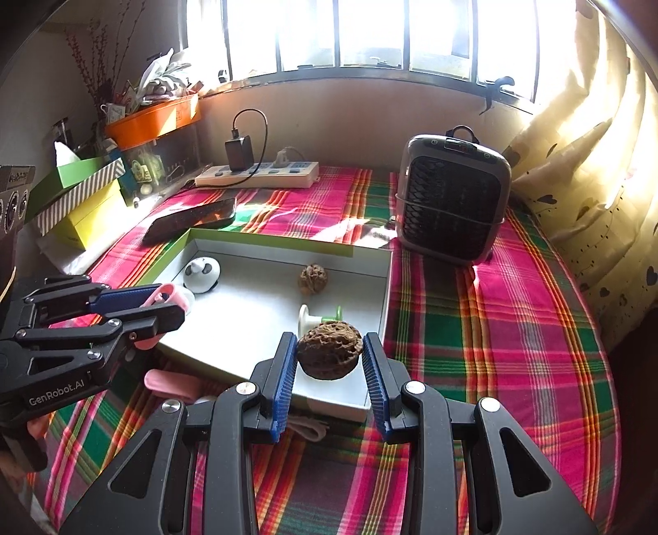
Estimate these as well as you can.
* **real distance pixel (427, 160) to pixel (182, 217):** 36.2 centimetres
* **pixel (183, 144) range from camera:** 51.2 centimetres
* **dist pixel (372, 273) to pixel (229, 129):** 56.3 centimetres
